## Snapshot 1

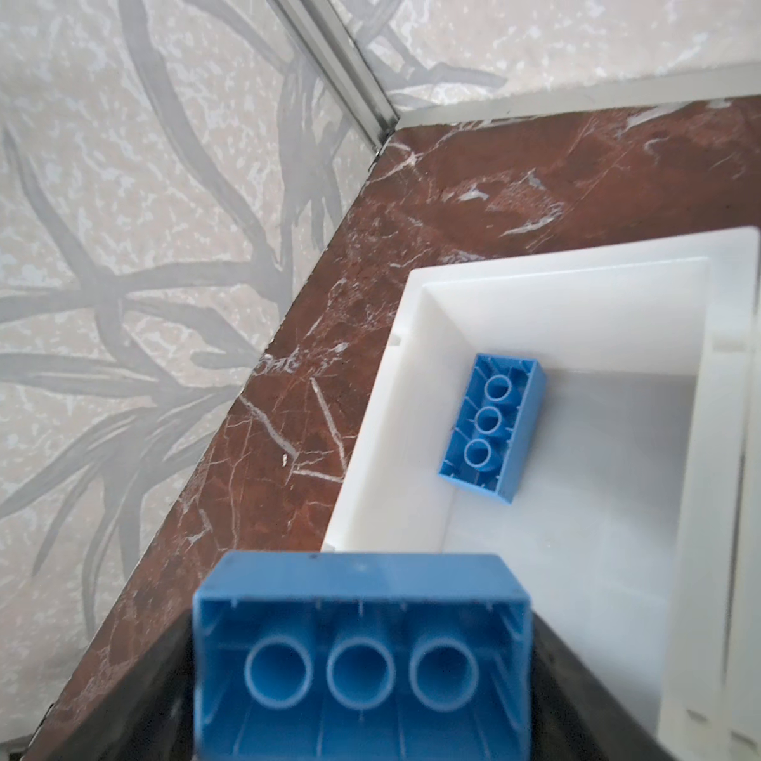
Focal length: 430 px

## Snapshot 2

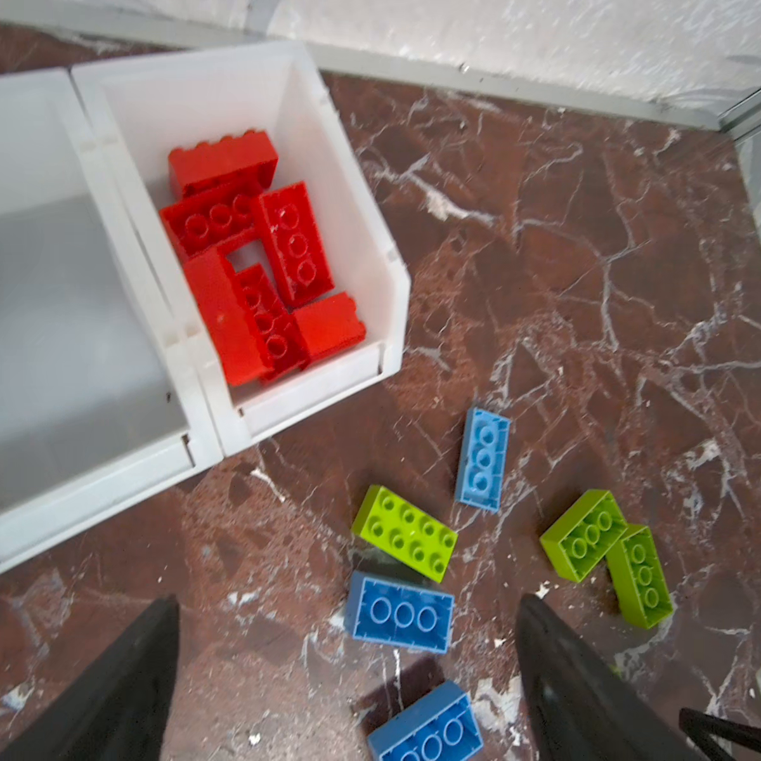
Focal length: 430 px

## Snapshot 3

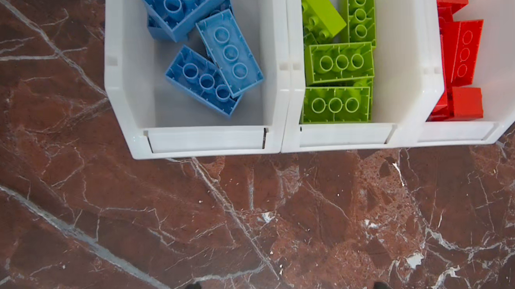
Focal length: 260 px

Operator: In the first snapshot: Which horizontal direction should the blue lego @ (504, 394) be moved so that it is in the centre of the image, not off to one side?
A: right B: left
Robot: B
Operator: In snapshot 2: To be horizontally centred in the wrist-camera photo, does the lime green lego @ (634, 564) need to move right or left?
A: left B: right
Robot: A
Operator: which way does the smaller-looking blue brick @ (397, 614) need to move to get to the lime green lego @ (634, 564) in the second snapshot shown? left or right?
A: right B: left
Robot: A
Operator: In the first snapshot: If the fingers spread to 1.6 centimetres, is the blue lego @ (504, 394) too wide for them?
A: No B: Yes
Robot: B
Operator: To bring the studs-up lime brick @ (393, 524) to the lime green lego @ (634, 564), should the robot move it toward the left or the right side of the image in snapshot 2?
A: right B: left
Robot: A
